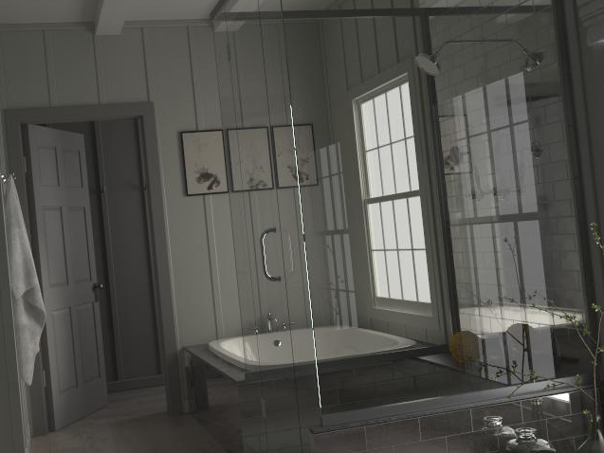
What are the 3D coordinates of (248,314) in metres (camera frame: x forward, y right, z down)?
(4.11, -0.26, 0.43)

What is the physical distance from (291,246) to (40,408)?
3.03 metres

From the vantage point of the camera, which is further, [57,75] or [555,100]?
[57,75]

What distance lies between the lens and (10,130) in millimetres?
5552

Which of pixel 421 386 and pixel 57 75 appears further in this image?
pixel 57 75

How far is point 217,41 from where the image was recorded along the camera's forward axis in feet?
13.9

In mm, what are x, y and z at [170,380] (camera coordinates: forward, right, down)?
(5815, -919, 1071)

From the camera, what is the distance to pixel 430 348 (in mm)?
3284

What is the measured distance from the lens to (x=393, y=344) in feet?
10.6

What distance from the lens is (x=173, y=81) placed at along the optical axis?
592cm

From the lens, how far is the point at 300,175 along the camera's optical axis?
10.3ft

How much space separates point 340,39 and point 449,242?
900mm

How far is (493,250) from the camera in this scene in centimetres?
338

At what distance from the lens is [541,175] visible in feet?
11.4

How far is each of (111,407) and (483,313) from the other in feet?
12.4

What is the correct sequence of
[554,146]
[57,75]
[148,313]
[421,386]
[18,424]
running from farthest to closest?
[148,313]
[57,75]
[18,424]
[554,146]
[421,386]

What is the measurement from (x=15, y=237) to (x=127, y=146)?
255 centimetres

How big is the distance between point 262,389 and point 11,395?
1.52m

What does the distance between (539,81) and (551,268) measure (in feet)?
2.52

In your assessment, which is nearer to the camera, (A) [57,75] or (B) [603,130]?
(B) [603,130]

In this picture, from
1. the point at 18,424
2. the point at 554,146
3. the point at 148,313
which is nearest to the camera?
the point at 554,146

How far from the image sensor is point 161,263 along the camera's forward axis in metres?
5.83

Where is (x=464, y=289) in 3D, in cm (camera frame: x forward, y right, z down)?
(334, 64, 25)
